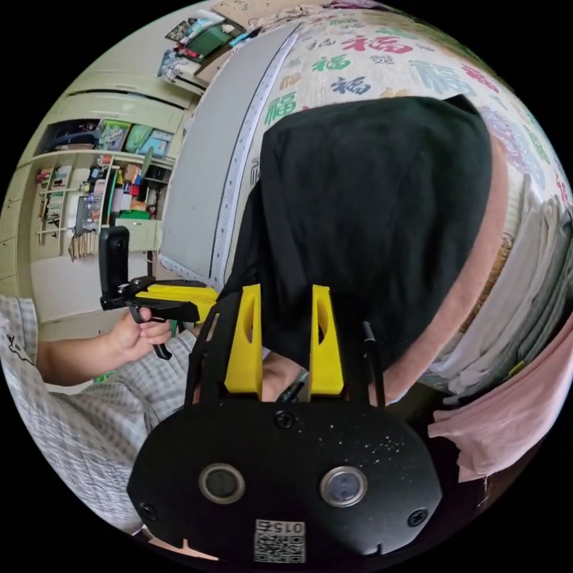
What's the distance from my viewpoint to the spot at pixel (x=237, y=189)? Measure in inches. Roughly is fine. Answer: Estimated at 13 in.
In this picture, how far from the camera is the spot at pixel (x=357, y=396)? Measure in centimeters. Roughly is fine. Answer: Roughly 5 cm from the viewpoint.
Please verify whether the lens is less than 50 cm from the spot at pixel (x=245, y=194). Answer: Yes.
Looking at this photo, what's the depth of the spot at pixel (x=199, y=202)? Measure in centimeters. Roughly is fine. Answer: I'd estimate 41 cm.
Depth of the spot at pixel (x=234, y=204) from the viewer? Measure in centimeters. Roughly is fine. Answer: About 34 cm from the camera.
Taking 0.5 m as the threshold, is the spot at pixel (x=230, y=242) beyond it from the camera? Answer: No.
